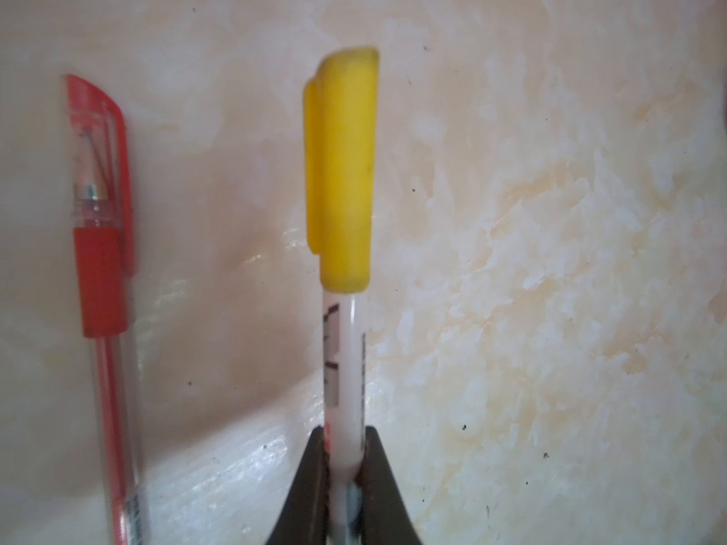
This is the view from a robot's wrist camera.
Estimate the true distance between point [148, 419] and point [550, 457]. Answer in millimeters. Answer: 206
I want the one farther from the camera, point [705, 456] or point [148, 419]. Answer: point [705, 456]
Looking at this photo, what's the depth of point [56, 170] (millimeters)? Answer: 82
What's the depth of point [161, 265] in this frame (millimeters)? Answer: 95
Estimate the true distance between point [705, 456] and point [161, 265]. Answer in millimeters. Answer: 402
depth from camera for point [550, 457]
Answer in millimeters. Answer: 186
distance point [62, 244] and point [281, 408]
Answer in millimeters. Answer: 87
Camera-wise, point [281, 408] or point [62, 244], which is closer? Answer: point [62, 244]
